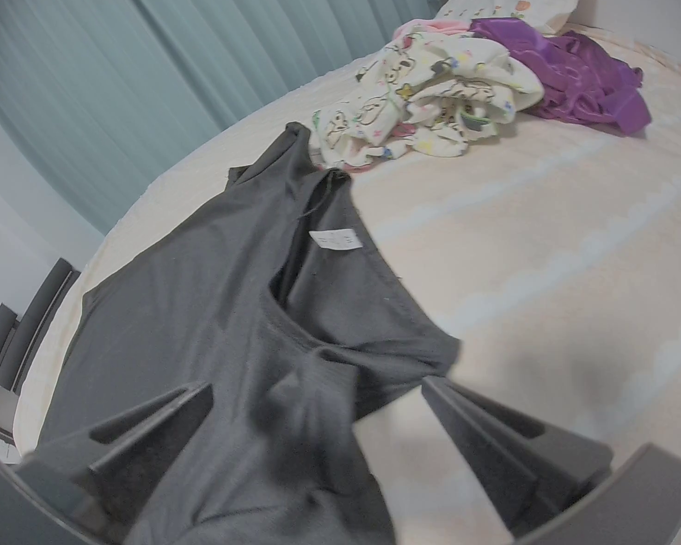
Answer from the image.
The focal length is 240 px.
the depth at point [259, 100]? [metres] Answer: 1.174 m
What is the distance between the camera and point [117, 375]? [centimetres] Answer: 17.9 cm
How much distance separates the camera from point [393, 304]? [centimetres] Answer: 13.5 cm
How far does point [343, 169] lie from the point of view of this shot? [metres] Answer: 0.233 m
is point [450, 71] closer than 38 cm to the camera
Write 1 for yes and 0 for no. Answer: 1
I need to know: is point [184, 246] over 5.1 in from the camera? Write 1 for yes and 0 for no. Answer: 1
